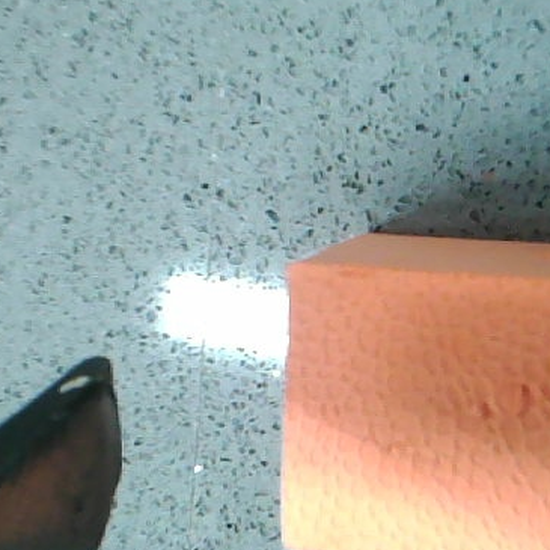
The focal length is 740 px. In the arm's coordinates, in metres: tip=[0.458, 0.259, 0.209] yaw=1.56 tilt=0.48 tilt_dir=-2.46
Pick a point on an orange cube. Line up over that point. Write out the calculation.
Orange cube: pixel (442, 395)
Spot straight below the gripper: (405, 374)
Error right in the image ≈ 0.007 m
Error up in the image ≈ -0.004 m
Image right, in the arm's axes = (cos(yaw), sin(yaw)) = (cos(1.56), sin(1.56)) = (0.011, 1.000)
Image up, in the arm's axes = (-sin(yaw), cos(yaw)) = (-1.000, 0.011)
Move = error right × image right + error up × image up = 0.007 × (0.011, 1.000) + (-0.004) × (-1.000, 0.011) = (0.004, 0.007) m
Goal = tip + move = (0.458, 0.259) + (0.004, 0.007) = (0.462, 0.266) m
Distance to move = √(0.004² + 0.007²) = 0.008 m
Lined up before the move (within 0.02 m)? 0.008 < 0.02, so yes
